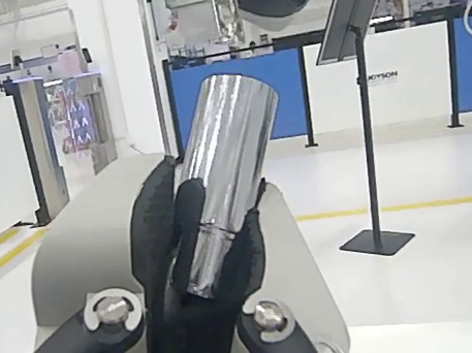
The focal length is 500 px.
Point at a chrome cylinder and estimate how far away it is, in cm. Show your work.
Location: (236, 108)
Edges: (193, 293), (243, 76)
Size in the image = sqrt((243 - 193)^2 + (293 - 76)^2) = 223 px
Actual size ≈ 5.1 cm
Depth = focal length * actual size / size in the image = 500 * 5.1 / 223 = 11.4 cm
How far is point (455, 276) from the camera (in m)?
2.03
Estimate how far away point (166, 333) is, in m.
0.11
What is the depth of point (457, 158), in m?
3.71
